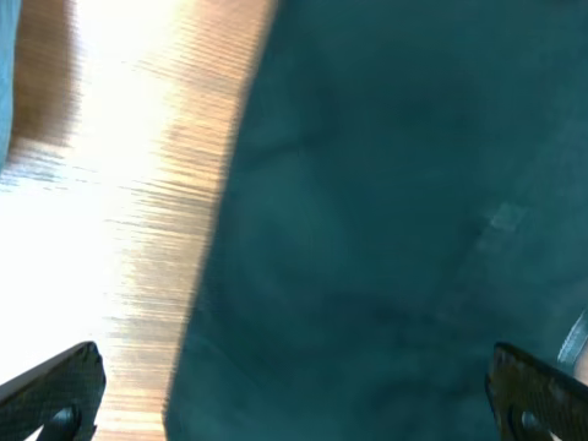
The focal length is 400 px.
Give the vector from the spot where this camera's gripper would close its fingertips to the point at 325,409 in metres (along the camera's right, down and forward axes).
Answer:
(0.020, 0.090, 0.164)

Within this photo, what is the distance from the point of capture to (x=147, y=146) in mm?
180

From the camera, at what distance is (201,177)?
0.190 meters

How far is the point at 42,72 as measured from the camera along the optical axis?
0.161 metres

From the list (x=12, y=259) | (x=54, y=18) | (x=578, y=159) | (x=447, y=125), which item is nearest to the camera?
(x=54, y=18)

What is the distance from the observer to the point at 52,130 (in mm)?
169

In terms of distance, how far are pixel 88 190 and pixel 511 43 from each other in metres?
0.219

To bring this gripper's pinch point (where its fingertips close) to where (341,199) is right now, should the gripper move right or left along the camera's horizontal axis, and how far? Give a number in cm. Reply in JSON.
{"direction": "right", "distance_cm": 2.5}

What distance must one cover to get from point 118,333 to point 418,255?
0.564 ft

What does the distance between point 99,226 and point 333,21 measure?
0.144 meters

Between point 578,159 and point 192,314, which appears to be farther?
point 578,159

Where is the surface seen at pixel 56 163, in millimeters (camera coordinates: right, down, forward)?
(-104, -25, 174)

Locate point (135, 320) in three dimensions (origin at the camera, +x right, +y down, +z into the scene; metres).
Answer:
(-0.083, 0.052, 0.209)

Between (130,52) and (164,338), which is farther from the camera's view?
(164,338)

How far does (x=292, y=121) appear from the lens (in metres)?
0.190

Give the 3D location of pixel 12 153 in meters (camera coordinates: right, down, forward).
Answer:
(-0.120, -0.028, 0.169)

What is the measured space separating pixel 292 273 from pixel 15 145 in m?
0.141

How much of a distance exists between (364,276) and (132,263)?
0.125 meters

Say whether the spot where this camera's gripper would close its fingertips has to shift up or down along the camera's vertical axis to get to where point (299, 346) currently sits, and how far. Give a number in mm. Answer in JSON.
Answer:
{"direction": "down", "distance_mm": 41}

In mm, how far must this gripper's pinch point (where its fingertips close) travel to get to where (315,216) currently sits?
121

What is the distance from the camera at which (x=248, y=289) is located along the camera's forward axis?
21.7 centimetres

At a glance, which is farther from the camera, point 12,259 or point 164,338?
point 164,338

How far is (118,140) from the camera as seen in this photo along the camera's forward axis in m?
0.177

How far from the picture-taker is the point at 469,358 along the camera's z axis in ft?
0.895

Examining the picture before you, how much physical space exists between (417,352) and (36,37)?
0.263m

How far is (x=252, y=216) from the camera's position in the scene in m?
0.203

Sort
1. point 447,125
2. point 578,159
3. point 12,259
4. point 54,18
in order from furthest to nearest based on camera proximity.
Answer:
point 578,159, point 447,125, point 12,259, point 54,18
